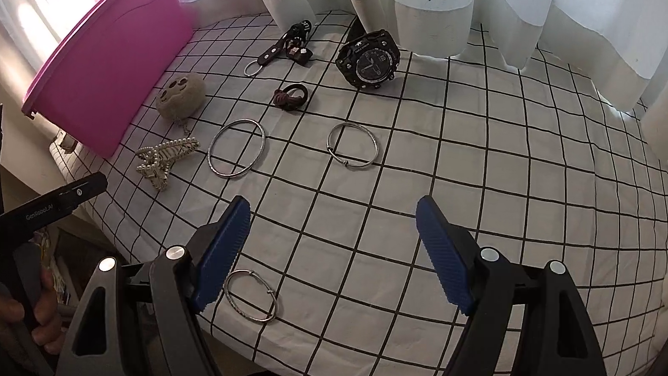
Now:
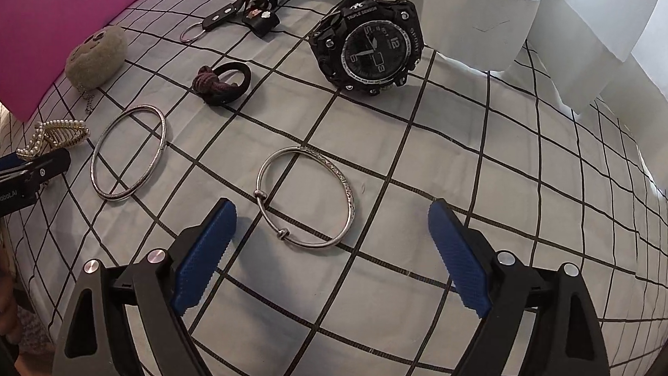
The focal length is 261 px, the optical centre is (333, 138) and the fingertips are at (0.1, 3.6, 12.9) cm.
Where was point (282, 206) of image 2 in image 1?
[342, 151]
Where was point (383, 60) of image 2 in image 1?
[379, 68]
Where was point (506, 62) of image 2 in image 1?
[458, 48]
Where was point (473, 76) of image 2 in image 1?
[438, 62]
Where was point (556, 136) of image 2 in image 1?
[501, 88]
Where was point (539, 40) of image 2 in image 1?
[488, 21]
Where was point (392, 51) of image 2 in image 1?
[383, 63]
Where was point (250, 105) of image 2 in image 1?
[311, 106]
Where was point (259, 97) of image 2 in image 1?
[315, 101]
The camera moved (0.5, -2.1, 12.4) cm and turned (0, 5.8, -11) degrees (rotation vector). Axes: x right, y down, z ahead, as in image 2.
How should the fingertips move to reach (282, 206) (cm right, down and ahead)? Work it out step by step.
Match in image 1: (342, 151)
Lens distortion: small
Without the rotation = (342, 151) rotated by (0, -5.8, 11) degrees = (313, 150)
Disparity in y = 150 - 206 = -56 px
Pixels from centre = 150 - 138 = 12 px
Depth = (focal length * move down - pixels from centre * move ahead) / disparity = (261 * (-2.1) - 12 * 12.4) / (-56) = (-548.1 - 148.8) / (-56) = -696.9 / (-56) = 12.4 cm
Right of the camera ~ -2.5 cm
Down from the camera ~ 3.4 cm
Offset = (right, down, depth) - fingertips = (-2.5, 3.4, 12.4) - (0.1, 3.6, 12.9) = (-2.6, -0.2, -0.5) cm
Would closing now pinch that exact spot? maybe
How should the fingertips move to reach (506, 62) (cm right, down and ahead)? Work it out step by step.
Match in image 1: (458, 48)
Lens distortion: too large to triangulate
Depth ~ 16.2 cm
Right of the camera ~ 13.2 cm
Down from the camera ~ -5.8 cm
Offset = (right, down, depth) - fingertips = (13.2, -5.8, 16.2) - (0.1, 3.6, 12.9) = (13.1, -9.4, 3.3) cm
Would closing now pinch that exact spot? no
